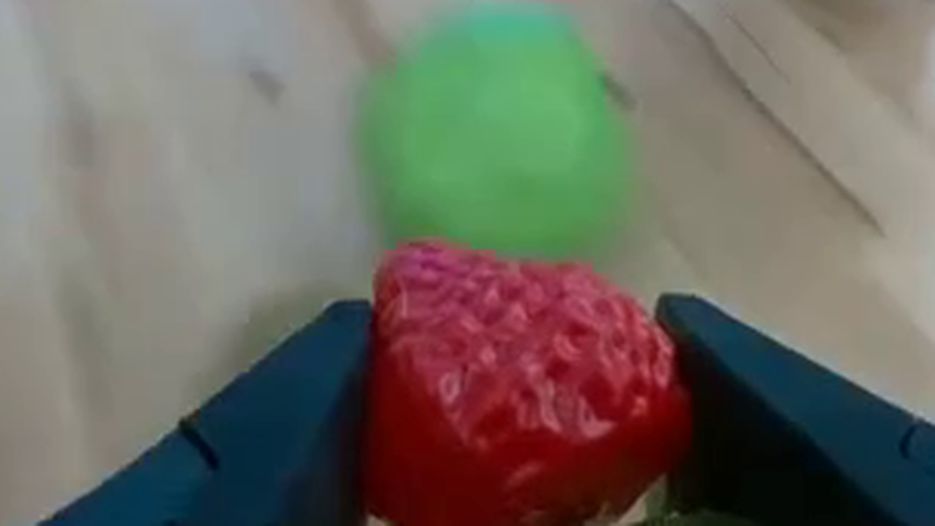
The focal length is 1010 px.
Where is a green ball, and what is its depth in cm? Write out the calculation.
Position in the image: (496, 143)
Edges: (364, 129), (622, 129)
Size in pixels = 622 - 364 = 258 px
True size: about 6.7 cm
Depth = focal length * true size / size in pixels = 1010 * 6.7 / 258 = 26.2 cm
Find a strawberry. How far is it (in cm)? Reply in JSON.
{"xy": [530, 407], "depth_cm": 8.9}
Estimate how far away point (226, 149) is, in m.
0.345
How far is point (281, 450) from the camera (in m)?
0.071
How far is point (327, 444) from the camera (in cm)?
7.6
